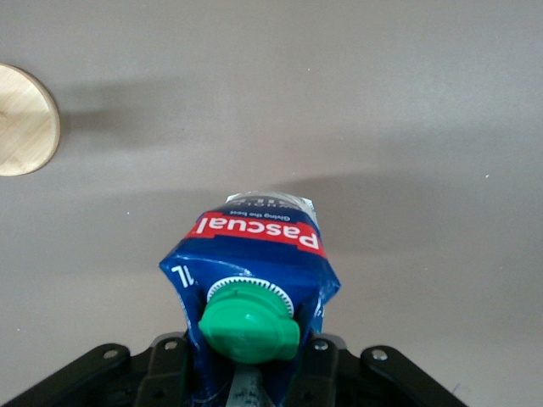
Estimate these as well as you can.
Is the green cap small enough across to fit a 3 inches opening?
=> Yep.
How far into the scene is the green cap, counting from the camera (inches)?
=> 4.5 inches.
